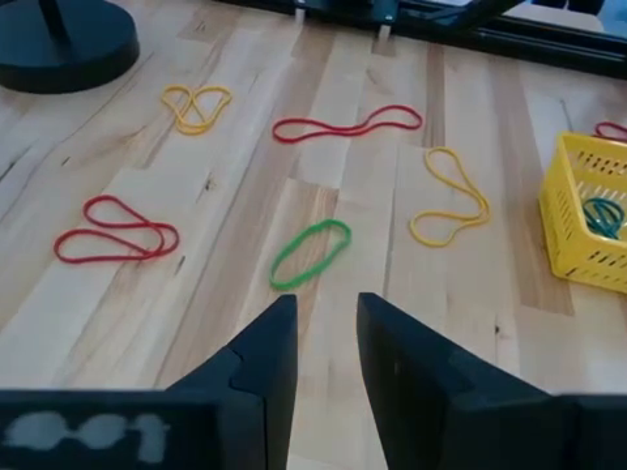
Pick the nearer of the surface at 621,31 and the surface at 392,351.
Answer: the surface at 392,351
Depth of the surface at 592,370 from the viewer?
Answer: 10.9 in
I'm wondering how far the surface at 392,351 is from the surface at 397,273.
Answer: 9.1 in
